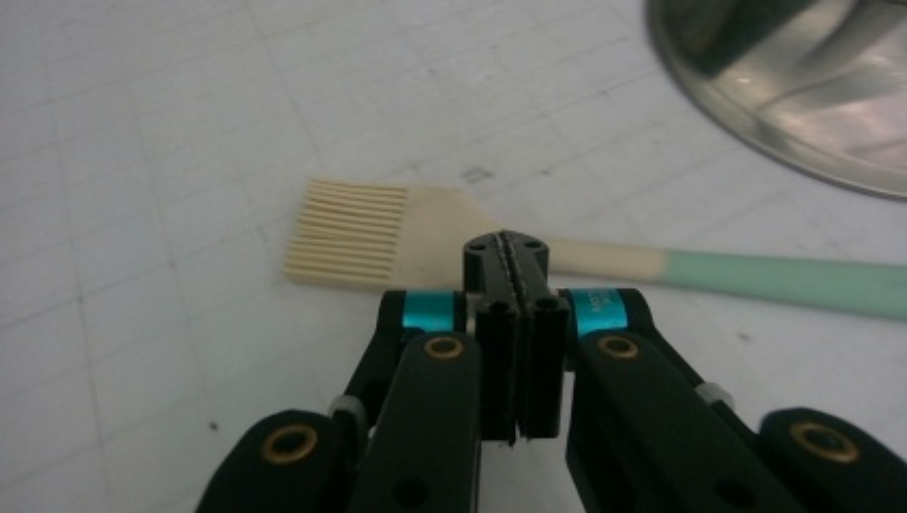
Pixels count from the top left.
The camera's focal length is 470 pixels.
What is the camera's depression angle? 62°
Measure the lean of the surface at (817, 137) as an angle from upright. 82°
